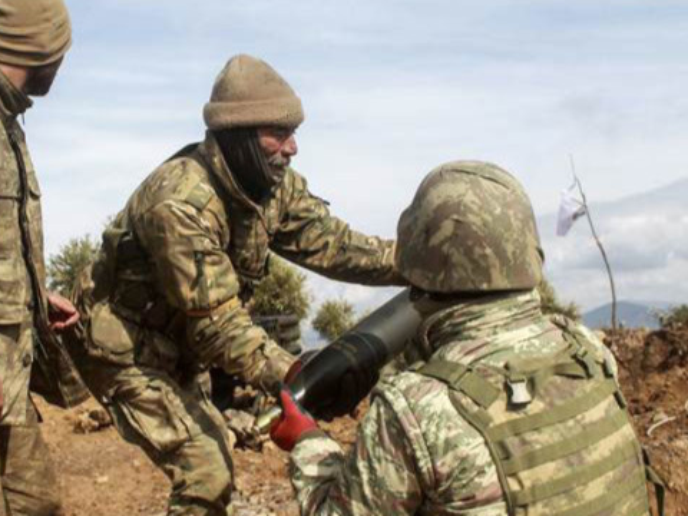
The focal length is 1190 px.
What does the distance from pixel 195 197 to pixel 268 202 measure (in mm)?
609

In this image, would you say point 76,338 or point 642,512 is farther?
point 76,338

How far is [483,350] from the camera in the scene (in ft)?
10.1

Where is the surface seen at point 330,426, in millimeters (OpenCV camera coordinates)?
(-119, 1473, 10456)

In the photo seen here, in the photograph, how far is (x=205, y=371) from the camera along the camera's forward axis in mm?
5453

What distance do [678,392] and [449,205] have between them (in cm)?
805

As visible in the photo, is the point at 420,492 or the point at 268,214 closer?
the point at 420,492

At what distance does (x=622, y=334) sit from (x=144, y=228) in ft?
27.1

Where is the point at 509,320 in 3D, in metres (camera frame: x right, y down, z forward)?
(0.43, 0.16, 3.14)

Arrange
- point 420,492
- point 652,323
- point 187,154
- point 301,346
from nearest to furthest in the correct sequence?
point 420,492, point 187,154, point 301,346, point 652,323

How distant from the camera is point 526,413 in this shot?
2.99 m

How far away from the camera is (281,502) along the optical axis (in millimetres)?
7475

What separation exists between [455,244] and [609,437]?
0.65 meters

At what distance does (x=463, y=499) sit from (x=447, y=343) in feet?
1.40

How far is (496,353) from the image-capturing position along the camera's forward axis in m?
3.07

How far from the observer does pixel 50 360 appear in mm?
4978

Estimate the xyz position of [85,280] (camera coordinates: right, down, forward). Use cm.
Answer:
(-113, 10, 520)

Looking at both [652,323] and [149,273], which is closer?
[149,273]

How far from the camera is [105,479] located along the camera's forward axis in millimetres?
8336

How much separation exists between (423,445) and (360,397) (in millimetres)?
1795

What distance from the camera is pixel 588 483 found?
10.0 feet

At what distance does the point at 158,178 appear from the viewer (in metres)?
4.87

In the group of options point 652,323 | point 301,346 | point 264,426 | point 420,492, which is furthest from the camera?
point 652,323
